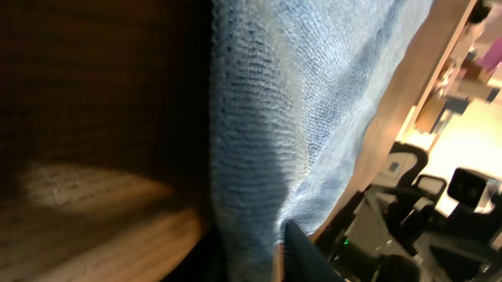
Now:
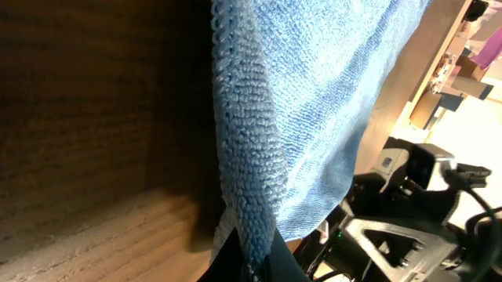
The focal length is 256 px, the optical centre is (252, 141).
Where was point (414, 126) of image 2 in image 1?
[420, 130]
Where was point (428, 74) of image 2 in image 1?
[432, 79]
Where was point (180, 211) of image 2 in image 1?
[184, 227]
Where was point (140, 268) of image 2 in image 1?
out of view
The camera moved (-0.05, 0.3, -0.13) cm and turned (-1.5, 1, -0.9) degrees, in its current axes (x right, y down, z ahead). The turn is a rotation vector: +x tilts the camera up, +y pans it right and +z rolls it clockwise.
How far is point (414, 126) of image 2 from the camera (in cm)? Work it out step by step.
In image 1: (420, 130)
Lens distortion: small
With the camera's turn undone = (420, 130) rotated by (1.5, -1, 0.9) degrees = (414, 126)
Parallax in x = 414 - 414 = 0 px, too small to triangulate
Estimated depth ~ 117.8 cm
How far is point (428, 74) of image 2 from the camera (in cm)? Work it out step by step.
In image 1: (432, 79)
Lens distortion: small
With the camera's turn undone = (432, 79) rotated by (1.5, -1, 0.9) degrees = (428, 75)
Parallax in y = 75 - 74 = 1 px, too small to triangulate
Estimated depth ~ 103.0 cm
